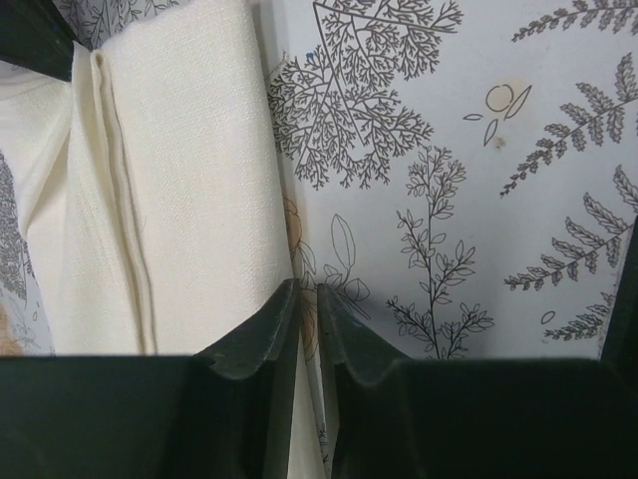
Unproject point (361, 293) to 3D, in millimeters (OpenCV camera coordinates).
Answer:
(19, 19, 146)

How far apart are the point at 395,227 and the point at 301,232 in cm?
3.7

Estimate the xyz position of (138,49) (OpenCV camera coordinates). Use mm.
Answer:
(-67, -75, 150)

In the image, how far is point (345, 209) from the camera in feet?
0.465

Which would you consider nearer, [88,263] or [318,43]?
[318,43]

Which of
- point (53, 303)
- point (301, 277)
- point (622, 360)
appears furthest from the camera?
point (53, 303)

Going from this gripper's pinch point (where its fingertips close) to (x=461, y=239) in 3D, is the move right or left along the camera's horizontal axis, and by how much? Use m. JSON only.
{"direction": "right", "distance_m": 0.050}

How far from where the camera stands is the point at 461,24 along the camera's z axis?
0.113m

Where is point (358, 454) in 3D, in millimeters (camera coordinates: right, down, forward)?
(7, 33, 61)

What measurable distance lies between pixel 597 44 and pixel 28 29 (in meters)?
0.197

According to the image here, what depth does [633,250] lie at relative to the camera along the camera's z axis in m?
0.107

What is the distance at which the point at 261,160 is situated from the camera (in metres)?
0.142

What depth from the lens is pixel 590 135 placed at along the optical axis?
0.105 metres

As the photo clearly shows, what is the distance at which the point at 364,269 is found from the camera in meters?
0.144

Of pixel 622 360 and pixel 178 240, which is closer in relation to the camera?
pixel 622 360

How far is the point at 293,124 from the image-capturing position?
143 mm

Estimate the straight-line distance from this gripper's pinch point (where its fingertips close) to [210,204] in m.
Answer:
0.052

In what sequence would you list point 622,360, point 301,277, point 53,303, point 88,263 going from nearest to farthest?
point 622,360
point 301,277
point 88,263
point 53,303

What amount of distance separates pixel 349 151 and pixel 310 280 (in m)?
0.052

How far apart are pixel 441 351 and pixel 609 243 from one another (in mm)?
61

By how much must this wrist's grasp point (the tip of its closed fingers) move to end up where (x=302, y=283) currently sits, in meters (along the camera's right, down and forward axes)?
(-0.002, -0.002, 0.007)

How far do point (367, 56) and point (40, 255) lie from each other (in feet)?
0.644

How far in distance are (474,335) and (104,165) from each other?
16.6 centimetres

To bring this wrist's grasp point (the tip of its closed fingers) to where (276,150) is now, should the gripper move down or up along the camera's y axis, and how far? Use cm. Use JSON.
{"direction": "up", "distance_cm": 5.3}

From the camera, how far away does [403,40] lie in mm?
121

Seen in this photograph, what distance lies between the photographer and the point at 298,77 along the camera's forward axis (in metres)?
0.138
